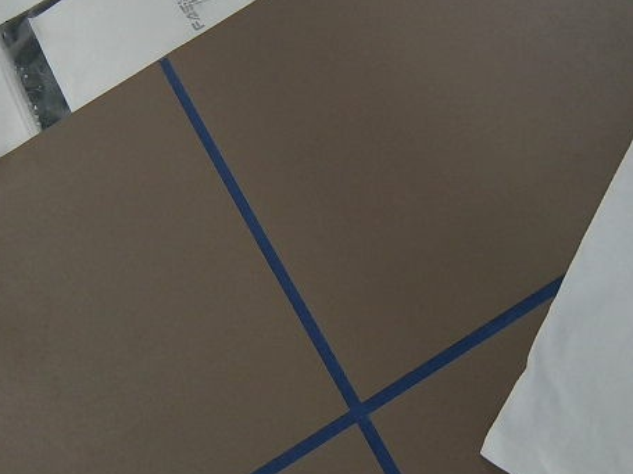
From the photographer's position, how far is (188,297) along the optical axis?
0.56m

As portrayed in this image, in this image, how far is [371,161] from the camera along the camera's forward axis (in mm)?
559

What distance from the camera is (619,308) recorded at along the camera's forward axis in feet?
1.53

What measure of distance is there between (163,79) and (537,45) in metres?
0.36

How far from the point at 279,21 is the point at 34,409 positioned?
1.364 feet

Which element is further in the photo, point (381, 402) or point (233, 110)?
point (233, 110)

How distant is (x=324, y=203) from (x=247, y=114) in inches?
4.80

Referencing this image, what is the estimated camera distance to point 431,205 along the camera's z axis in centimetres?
53.2

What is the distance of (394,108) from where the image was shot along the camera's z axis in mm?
571

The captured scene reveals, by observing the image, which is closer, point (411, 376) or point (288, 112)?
point (411, 376)

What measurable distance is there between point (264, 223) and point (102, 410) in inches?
7.96

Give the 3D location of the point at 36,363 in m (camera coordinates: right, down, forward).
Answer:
(-0.239, 0.109, 0.575)

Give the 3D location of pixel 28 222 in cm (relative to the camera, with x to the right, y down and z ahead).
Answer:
(-27.0, -1.4, 62.8)

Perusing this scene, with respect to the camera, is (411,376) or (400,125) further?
(400,125)

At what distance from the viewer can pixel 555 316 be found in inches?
18.80

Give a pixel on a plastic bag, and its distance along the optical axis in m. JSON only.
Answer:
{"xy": [125, 9], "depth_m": 0.829}

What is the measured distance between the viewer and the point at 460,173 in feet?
1.75

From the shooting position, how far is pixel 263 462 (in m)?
0.50
